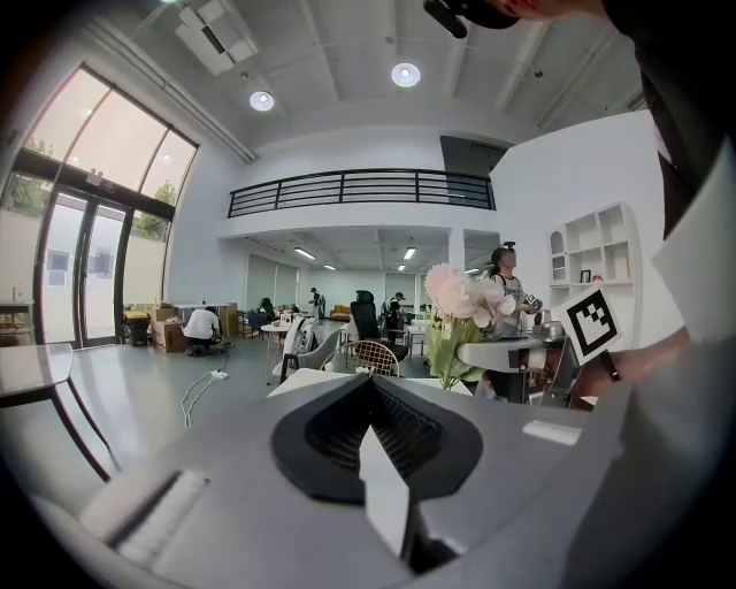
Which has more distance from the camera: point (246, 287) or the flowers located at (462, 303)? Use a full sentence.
Of the flowers located at (462, 303) and point (246, 287), the one farther from the camera is point (246, 287).
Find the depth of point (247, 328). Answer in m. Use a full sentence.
In this image, the depth of point (247, 328) is roughly 4.246 m.
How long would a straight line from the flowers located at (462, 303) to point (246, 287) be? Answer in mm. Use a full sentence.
The direct distance between the flowers located at (462, 303) and point (246, 287) works out to 5706 mm.
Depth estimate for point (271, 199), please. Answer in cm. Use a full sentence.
The distance between the lens and point (271, 199) is 343.6 cm.
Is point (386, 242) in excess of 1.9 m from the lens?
yes
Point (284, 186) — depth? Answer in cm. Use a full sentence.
Point (284, 186) lies at roughly 339.6 cm from the camera.
